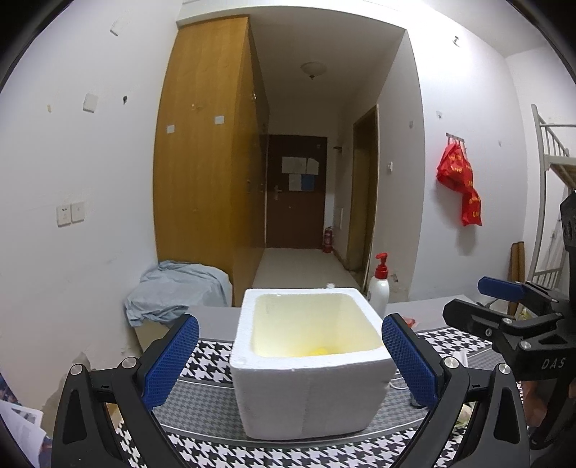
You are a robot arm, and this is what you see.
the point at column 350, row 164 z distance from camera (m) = 2.83
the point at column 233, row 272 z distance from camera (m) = 1.50
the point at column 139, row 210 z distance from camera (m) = 1.16
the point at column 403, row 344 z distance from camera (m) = 0.08
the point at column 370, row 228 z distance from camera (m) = 2.32
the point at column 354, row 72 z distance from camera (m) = 1.91
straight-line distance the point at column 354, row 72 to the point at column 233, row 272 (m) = 2.56
